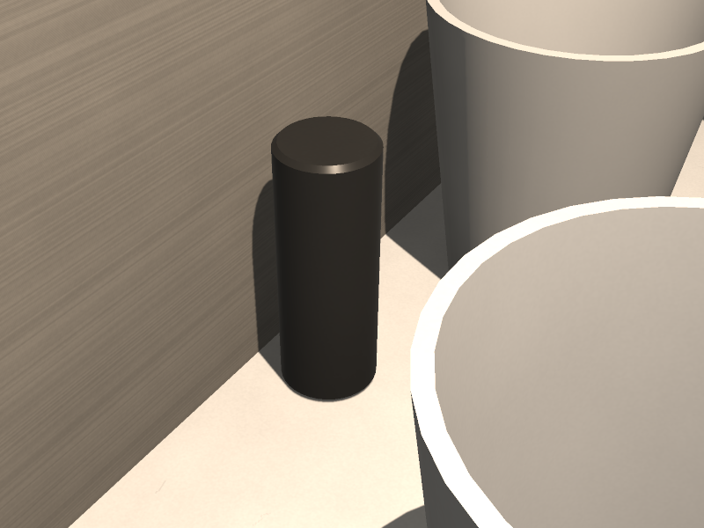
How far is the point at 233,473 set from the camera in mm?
230

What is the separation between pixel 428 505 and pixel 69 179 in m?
0.10

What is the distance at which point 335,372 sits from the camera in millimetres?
244

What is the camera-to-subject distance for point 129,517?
22.0 cm

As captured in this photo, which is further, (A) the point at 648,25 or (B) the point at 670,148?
(A) the point at 648,25

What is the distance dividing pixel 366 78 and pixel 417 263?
0.06 metres

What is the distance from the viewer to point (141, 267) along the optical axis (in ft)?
0.69

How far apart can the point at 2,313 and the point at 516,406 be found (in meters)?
0.09

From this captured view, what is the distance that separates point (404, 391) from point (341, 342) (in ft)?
0.09

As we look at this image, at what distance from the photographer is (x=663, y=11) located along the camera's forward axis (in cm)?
26.8

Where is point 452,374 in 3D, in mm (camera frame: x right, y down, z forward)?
(14, 15, 135)

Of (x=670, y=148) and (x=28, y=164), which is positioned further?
(x=670, y=148)

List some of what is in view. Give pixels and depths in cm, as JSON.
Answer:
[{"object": "cylinder", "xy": [327, 253], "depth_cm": 22.2}]

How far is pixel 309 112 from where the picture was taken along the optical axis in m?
0.25

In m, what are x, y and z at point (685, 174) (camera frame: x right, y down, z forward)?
(0.119, -0.032, 0.344)

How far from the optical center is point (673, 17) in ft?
0.87

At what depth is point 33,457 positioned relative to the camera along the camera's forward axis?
0.20 m

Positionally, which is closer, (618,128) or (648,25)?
(618,128)
